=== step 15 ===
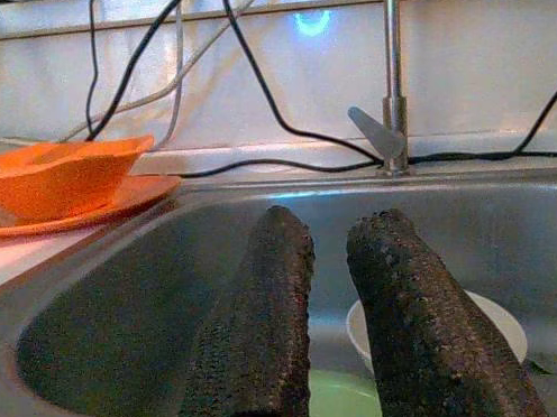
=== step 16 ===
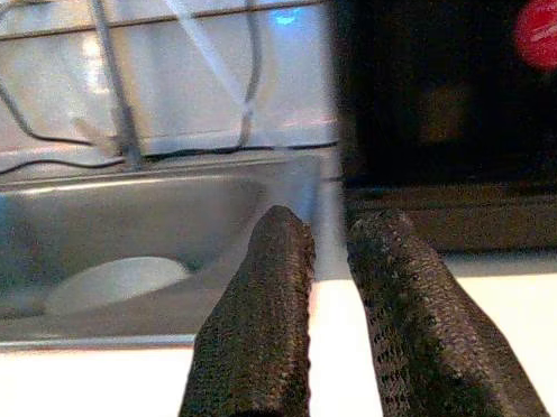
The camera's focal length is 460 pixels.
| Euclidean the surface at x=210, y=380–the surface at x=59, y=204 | 63.3 cm |
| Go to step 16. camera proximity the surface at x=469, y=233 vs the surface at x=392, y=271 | The surface at x=392, y=271 |
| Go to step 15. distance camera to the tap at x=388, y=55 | 46.9 cm |
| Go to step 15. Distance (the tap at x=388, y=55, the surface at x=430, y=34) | 8.2 cm |
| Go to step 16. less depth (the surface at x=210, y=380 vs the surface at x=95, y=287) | The surface at x=210, y=380 |
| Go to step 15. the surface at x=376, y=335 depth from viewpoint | 8.3 cm |
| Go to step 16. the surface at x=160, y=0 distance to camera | 58.6 cm |
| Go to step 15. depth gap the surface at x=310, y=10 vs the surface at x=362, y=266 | 42.6 cm |
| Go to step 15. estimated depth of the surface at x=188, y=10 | 52.7 cm |
